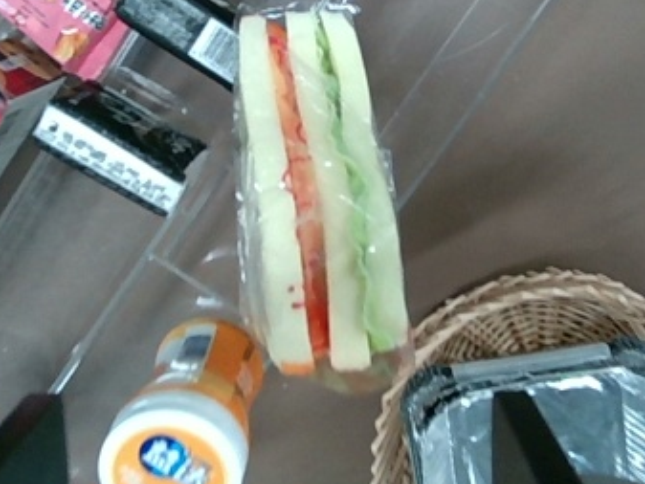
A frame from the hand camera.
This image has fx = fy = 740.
How far to the left or right of where the gripper is pointing is the sandwich? Right 0.5cm
How far should I advance the hand so its fingertips are level with the sandwich? Approximately 10.1cm
In the wrist-mounted camera's picture, how far above or below the tool's aim does the sandwich appear? Up 0.8cm
